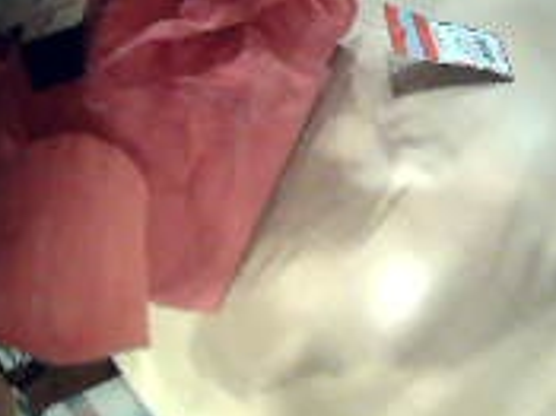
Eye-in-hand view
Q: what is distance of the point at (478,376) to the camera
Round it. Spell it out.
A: Nine centimetres
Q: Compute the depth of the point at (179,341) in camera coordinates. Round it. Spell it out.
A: Twenty-two centimetres
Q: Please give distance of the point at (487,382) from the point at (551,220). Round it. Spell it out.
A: Eleven centimetres
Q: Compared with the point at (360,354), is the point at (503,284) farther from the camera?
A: No
